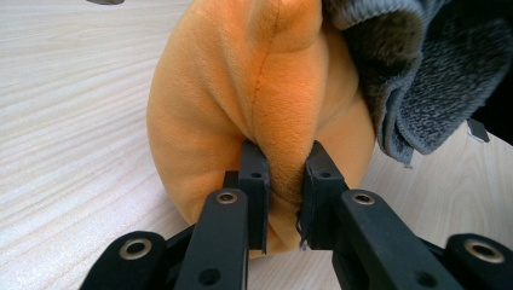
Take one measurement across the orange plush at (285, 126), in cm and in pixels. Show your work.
Real span ≈ 9.5 cm
Opposite edges: (148, 126), (372, 126)
Span in pixels = 372 − 148 = 224 px
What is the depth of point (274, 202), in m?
0.091
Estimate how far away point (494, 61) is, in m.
0.112
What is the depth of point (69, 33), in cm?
25.3
